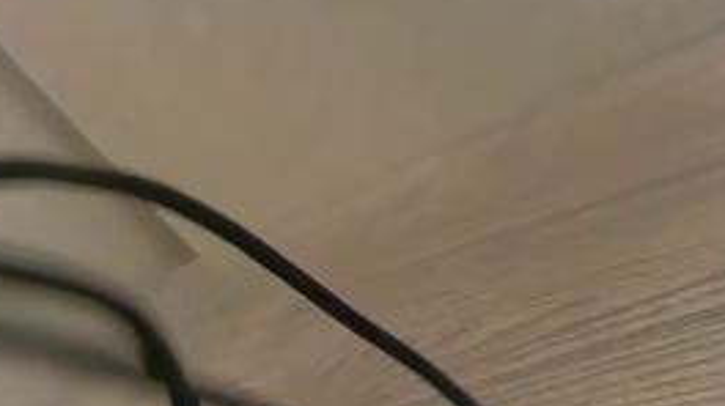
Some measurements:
Is the spot at pixel (619,251) nearer to the point the photo was taken from than the spot at pixel (569,20)?
(A) No (B) Yes
(B)
What's the distance between the spot at pixel (70,385) and the spot at pixel (45,127)?
(A) 29.8 cm (B) 18.2 cm
(A)
how far apart the spot at pixel (259,336) and the spot at pixel (622,289)
(A) 13.1 cm (B) 22.6 cm (C) 38.9 cm
(C)
Tell me how far into the scene the spot at pixel (45,127) sits, measured from the camera.
(A) 103.7 cm (B) 206.2 cm
(A)
How distant is the spot at pixel (619,251) from the spot at pixel (569,20)?
(A) 11.2 cm (B) 24.4 cm
(B)
What's the distance from my viewpoint to the spot at pixel (259,336)?
(A) 142.2 cm (B) 76.8 cm
(B)
Give me the range from the camera to the spot at pixel (622,289).
(A) 72.0 cm (B) 45.6 cm (C) 113.5 cm
(B)
From where the camera is, is the spot at pixel (501,45) the more distant one compared to the spot at pixel (70,385)?
(A) No (B) Yes
(A)
